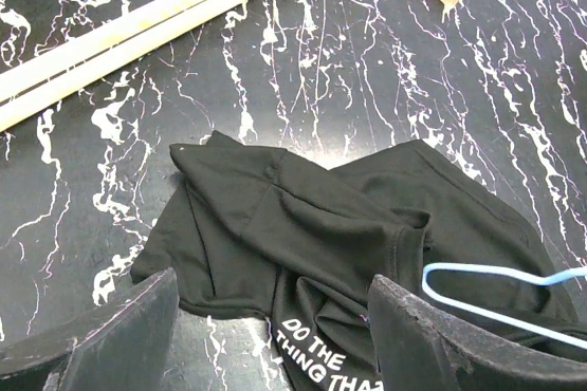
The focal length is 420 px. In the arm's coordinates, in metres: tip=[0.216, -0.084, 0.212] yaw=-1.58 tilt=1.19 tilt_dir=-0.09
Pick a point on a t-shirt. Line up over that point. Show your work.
T-shirt: pixel (270, 236)
Going straight down, the gripper lands at: (229, 325)
Offset right in the image ≈ 0.028 m
Offset up in the image ≈ 0.067 m
Image right, in the arm's axes = (cos(yaw), sin(yaw)) = (cos(-1.58), sin(-1.58)) = (-0.009, -1.000)
Image up, in the arm's axes = (-sin(yaw), cos(yaw)) = (1.000, -0.009)
Move = offset right * image right + offset up * image up = 0.028 * (-0.009, -1.000) + 0.067 * (1.000, -0.009) = (0.067, -0.029) m
Goal = tip + move = (0.216, -0.084) + (0.067, -0.029) = (0.283, -0.113) m
Distance to move = sqrt(0.067^2 + (-0.029)^2) = 0.073 m
Lined up before moving (within 0.02 m)? 0.073 >= 0.02, so no
